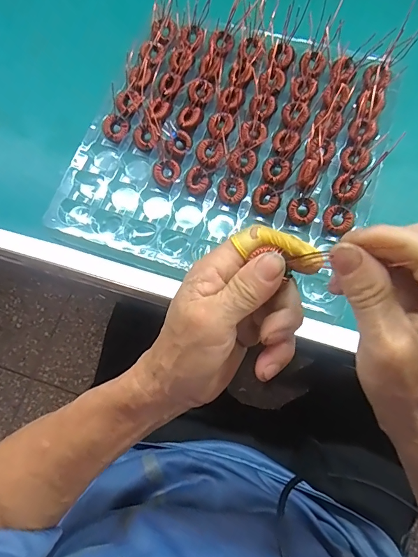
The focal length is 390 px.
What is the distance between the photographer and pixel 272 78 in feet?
1.332

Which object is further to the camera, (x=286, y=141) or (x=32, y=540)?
(x=286, y=141)

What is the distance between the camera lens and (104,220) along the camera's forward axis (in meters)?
0.381

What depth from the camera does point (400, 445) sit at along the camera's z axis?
0.227m

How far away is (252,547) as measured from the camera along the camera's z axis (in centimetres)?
31.5

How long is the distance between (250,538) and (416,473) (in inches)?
6.16

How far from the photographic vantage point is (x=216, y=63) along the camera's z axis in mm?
414

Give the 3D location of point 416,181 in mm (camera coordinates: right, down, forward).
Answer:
(205, -96, 386)

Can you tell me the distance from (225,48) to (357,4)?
150 millimetres

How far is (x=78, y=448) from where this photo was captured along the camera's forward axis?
0.267 m

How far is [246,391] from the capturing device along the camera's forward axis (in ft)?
3.362

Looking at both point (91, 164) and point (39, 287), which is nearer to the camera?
point (91, 164)

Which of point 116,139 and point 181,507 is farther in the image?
point 116,139

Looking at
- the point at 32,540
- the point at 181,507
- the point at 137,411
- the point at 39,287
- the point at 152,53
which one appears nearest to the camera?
the point at 137,411

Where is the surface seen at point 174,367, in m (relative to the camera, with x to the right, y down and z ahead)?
(-0.020, 0.052, 0.227)

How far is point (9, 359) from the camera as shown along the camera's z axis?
1074mm

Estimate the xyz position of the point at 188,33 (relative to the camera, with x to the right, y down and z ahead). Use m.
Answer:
(-0.022, -0.270, 0.431)

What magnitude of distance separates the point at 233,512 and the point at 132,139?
36.6cm

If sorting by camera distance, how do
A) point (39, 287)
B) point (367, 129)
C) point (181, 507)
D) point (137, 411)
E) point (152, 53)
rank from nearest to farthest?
1. point (137, 411)
2. point (181, 507)
3. point (367, 129)
4. point (152, 53)
5. point (39, 287)

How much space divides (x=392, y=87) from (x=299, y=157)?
13.4 centimetres

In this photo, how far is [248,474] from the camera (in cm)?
37.4

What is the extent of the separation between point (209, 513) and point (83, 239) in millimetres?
270

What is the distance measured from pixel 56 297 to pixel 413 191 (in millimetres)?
990
